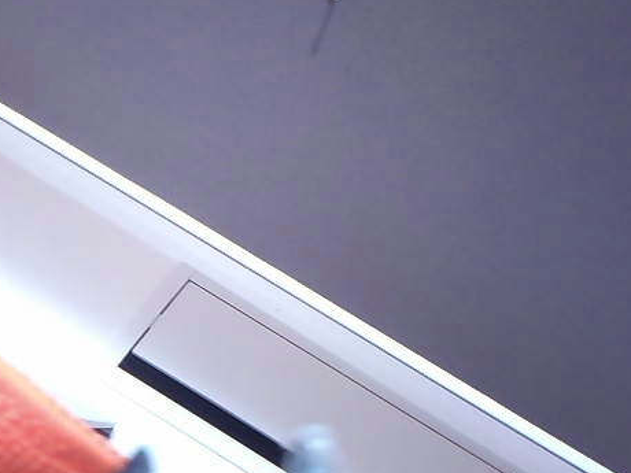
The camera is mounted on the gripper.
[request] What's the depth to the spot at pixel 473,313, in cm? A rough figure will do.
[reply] ~43cm
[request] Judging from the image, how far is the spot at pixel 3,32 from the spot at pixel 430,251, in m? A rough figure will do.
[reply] ~0.33m
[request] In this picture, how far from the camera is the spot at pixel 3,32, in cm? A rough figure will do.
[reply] ~42cm
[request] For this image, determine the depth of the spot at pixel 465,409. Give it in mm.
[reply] ~472mm
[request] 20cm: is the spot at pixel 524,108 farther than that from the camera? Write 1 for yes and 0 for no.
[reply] 1
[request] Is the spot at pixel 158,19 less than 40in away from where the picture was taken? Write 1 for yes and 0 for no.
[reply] 1
